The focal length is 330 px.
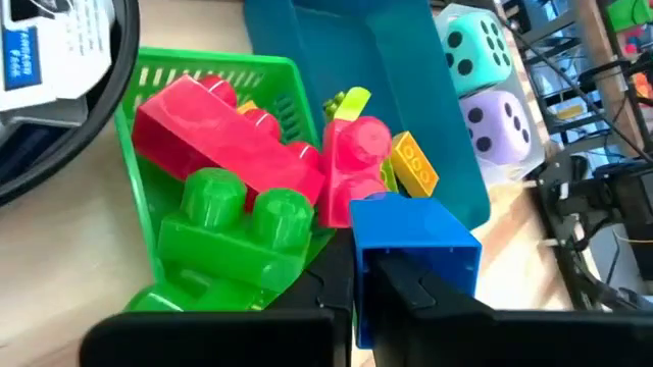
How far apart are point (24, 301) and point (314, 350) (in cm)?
19.5

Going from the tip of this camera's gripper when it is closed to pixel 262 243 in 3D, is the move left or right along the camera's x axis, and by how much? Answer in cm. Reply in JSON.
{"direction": "left", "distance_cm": 3.8}

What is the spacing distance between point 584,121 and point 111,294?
3.06 m

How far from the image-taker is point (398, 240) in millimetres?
87

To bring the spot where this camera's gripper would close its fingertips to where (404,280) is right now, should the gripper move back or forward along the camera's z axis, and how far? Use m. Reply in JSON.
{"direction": "back", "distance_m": 0.040}

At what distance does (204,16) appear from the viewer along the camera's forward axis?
0.823 ft

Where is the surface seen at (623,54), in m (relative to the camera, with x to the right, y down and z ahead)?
(1.299, -0.582, 1.438)

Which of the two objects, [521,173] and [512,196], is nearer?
[521,173]

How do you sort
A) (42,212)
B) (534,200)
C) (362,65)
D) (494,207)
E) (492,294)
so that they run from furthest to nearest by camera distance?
(534,200)
(494,207)
(492,294)
(362,65)
(42,212)

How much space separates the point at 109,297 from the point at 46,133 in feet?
0.30

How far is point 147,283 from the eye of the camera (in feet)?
0.63

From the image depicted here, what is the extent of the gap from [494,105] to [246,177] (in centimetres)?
30.2

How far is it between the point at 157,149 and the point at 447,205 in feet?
0.94

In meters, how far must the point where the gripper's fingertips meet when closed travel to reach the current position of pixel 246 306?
0.06

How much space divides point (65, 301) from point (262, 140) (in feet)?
0.43

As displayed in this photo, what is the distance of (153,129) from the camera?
0.521 ft

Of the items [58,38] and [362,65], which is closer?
[58,38]

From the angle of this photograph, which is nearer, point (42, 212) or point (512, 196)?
point (42, 212)

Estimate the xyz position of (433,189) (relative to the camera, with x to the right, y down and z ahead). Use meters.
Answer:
(0.115, 0.003, 0.363)

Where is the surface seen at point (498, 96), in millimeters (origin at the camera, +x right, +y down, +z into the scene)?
(184, -98, 356)

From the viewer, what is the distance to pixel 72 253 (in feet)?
0.57

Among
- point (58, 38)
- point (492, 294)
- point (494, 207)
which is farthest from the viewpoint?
point (494, 207)

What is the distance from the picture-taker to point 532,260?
518mm

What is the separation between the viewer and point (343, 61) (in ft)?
1.11

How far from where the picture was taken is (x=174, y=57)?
0.566ft

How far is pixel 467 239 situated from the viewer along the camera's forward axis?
87mm

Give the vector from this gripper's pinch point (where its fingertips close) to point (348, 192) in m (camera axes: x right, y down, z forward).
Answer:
(0.000, -0.016, 0.067)
